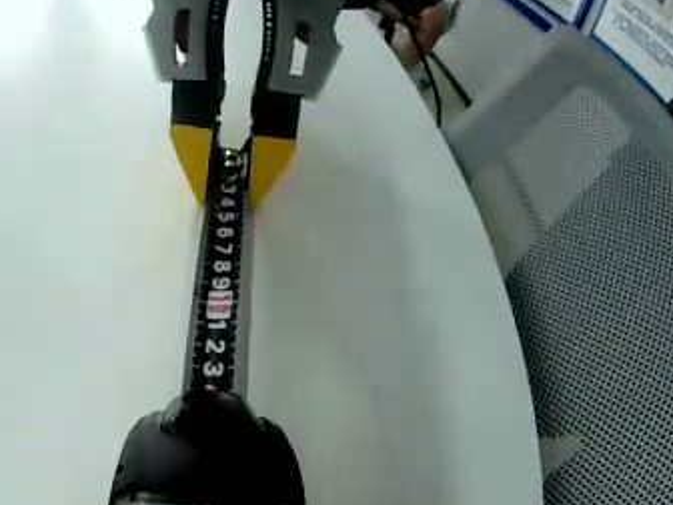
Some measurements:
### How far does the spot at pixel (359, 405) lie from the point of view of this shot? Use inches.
Approx. 7.0 in

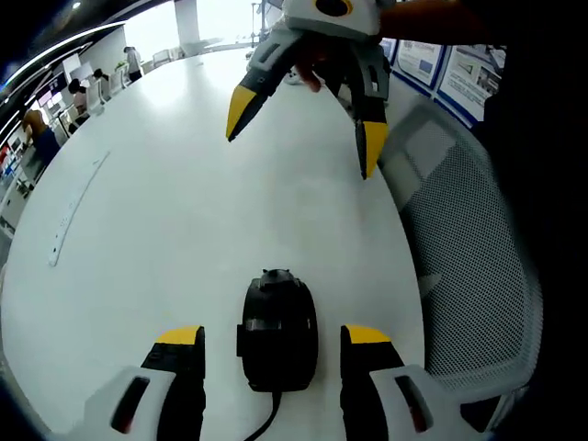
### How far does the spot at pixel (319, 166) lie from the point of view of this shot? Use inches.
Approx. 10.8 in

